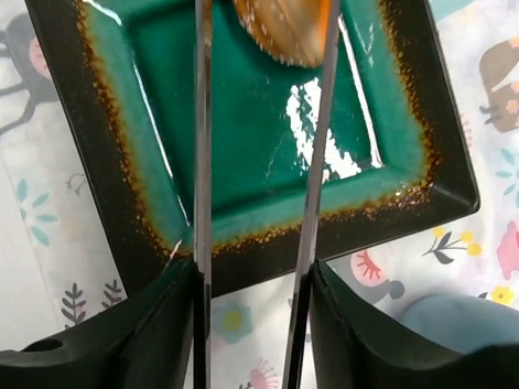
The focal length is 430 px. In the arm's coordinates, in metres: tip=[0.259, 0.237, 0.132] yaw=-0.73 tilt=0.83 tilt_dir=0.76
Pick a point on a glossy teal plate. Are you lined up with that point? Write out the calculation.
Glossy teal plate: pixel (134, 1)
Spot straight below the gripper: (245, 238)
Gap right in the picture ≈ -0.060 m
Gap up in the picture ≈ 0.130 m
Picture right, in the arm's axes = (cos(yaw), sin(yaw)) = (cos(-0.73), sin(-0.73)) = (0.745, -0.667)
Picture up, in the arm's axes = (-sin(yaw), cos(yaw)) = (0.667, 0.745)
Move = gap right × picture right + gap up × picture up = -0.060 × (0.745, -0.667) + 0.130 × (0.667, 0.745) = (0.042, 0.137) m
Goal = tip + move = (0.259, 0.237) + (0.042, 0.137) = (0.301, 0.374) m
Length of the move = √(0.042² + 0.137²) = 0.143 m
Lined up (within 0.02 m)? 0.143 ≥ 0.02, so no
